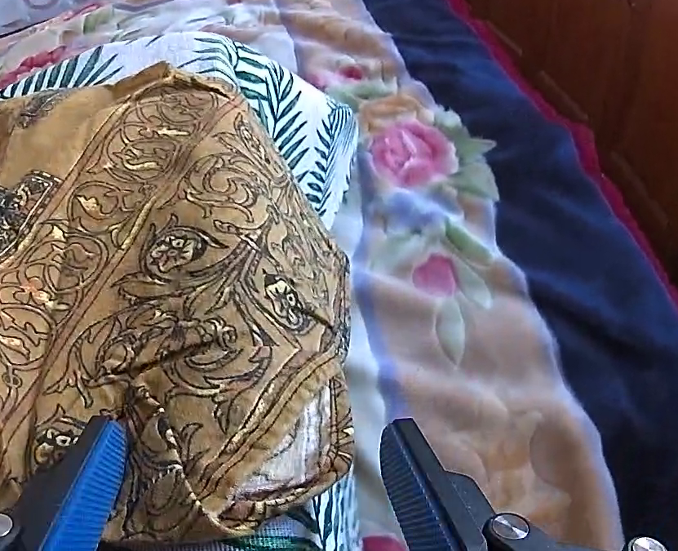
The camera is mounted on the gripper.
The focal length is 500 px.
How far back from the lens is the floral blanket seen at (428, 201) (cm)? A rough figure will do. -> 52 cm
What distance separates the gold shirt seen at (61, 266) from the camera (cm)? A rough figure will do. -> 17 cm
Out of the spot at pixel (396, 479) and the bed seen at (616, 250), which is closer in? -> the spot at pixel (396, 479)
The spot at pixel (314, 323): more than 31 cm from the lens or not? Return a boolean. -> false
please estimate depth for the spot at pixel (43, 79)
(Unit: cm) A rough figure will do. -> 29 cm
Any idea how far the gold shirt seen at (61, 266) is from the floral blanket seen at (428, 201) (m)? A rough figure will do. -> 0.41 m
